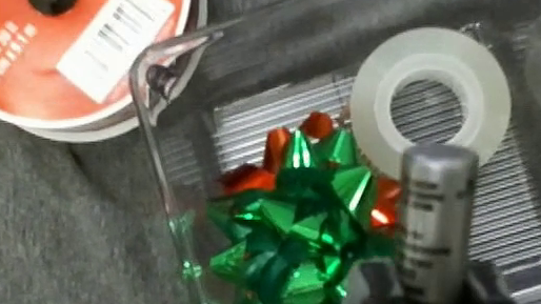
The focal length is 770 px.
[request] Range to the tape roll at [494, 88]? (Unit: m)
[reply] The camera is 0.266 m from the tape roll at [494, 88].
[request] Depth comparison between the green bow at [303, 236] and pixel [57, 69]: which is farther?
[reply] It's pixel [57, 69].
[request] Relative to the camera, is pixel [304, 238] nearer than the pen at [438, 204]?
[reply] No
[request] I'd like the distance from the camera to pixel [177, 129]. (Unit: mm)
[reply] The camera is 298 mm from pixel [177, 129].
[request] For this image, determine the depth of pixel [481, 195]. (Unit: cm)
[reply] About 27.8 cm from the camera.
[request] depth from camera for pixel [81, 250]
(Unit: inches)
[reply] 11.9 in or so.
